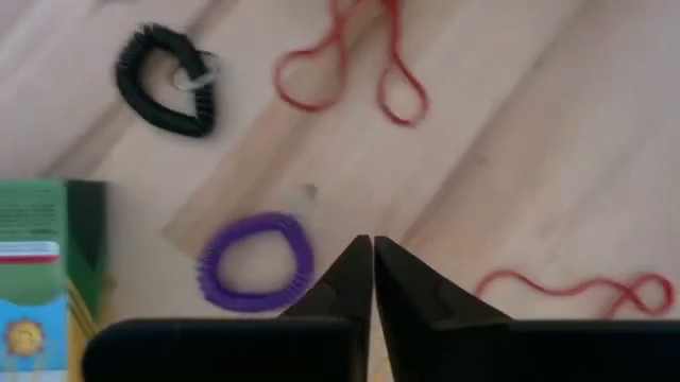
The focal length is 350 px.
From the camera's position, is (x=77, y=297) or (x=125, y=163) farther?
(x=125, y=163)

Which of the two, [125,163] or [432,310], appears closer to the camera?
[432,310]

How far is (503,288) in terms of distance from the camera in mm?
176

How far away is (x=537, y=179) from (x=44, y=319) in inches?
9.05

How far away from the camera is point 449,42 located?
0.176 m

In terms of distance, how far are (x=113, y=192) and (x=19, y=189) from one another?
3.3 cm

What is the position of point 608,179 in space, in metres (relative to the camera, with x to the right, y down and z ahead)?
(0.141, -0.008, 0.181)

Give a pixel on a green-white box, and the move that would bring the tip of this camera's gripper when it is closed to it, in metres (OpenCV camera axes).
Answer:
[43, 266], offset (-0.128, 0.009, 0.024)

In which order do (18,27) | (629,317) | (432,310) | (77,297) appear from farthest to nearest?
(629,317) → (18,27) → (77,297) → (432,310)

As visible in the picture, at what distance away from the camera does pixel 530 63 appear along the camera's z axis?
17.9 centimetres

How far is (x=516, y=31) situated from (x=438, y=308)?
17.5 centimetres

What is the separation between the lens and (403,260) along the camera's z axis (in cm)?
8.4

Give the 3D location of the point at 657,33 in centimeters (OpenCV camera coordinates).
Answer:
(17.1, -8.7, 18.5)

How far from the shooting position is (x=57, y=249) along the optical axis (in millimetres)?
134

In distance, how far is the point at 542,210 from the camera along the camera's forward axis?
0.178 m

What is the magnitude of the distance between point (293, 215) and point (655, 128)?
0.199m

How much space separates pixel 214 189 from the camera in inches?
6.49

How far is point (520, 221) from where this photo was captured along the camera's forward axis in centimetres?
17.7
